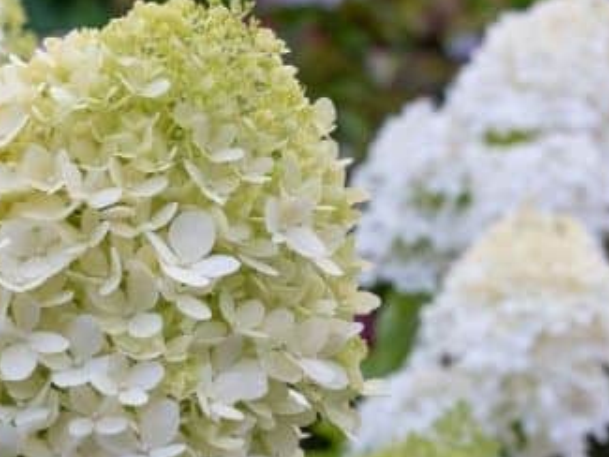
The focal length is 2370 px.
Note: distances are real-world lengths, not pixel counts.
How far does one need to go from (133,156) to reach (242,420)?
0.46ft

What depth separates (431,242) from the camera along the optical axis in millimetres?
2787

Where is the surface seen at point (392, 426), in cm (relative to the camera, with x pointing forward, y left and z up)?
(247, -9, -21)

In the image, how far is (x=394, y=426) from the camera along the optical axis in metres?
2.47

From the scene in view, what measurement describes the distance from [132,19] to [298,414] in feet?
0.71

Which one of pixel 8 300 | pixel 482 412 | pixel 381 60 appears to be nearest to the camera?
pixel 8 300

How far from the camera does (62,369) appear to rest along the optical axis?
113 cm

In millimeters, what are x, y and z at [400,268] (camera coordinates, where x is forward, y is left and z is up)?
(2779, -111, -47)

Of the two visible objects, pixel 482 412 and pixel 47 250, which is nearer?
pixel 47 250

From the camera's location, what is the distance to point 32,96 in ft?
3.92

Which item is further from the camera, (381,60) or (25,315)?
(381,60)

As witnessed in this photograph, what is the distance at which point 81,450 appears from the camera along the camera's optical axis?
1142 millimetres

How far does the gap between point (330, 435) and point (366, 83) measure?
186 centimetres

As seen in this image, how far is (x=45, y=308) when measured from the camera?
1150mm

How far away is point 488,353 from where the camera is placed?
2.41 meters

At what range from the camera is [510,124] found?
108 inches

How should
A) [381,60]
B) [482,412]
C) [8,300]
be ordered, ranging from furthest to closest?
[381,60]
[482,412]
[8,300]

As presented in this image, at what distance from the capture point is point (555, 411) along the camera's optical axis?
244 cm

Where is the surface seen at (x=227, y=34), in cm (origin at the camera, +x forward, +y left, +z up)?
(120, 4, 10)

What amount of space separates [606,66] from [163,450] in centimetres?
175

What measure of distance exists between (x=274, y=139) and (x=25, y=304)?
0.52ft

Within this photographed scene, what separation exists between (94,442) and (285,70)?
224 millimetres

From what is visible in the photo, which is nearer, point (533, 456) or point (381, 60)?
point (533, 456)
